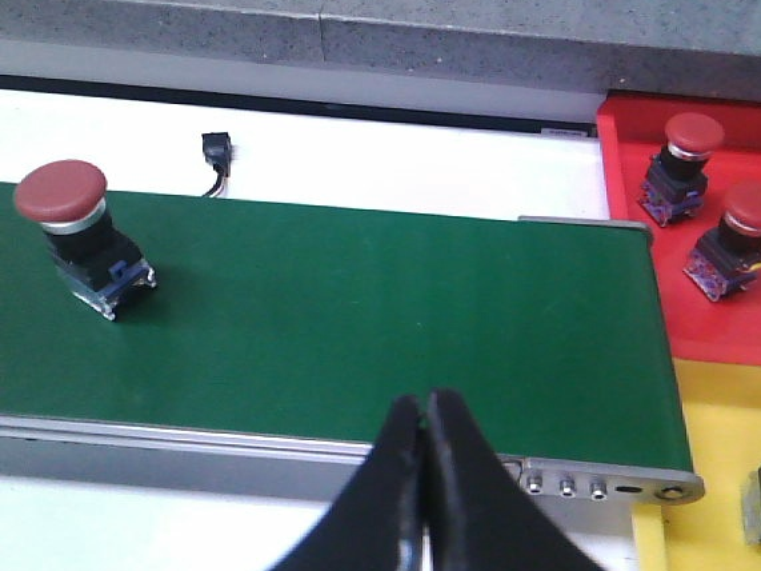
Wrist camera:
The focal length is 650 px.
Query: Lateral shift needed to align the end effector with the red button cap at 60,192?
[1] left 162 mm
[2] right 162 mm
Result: 1
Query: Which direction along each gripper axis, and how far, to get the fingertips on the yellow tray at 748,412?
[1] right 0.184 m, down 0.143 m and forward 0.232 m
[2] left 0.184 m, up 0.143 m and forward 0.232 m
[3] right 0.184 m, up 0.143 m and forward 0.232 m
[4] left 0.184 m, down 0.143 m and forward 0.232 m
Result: 1
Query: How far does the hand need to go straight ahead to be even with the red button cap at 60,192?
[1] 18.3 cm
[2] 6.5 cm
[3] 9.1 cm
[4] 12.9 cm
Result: 1
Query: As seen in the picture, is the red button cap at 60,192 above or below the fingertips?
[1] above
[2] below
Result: 1
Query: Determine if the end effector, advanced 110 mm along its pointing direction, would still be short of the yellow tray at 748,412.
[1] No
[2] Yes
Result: 2
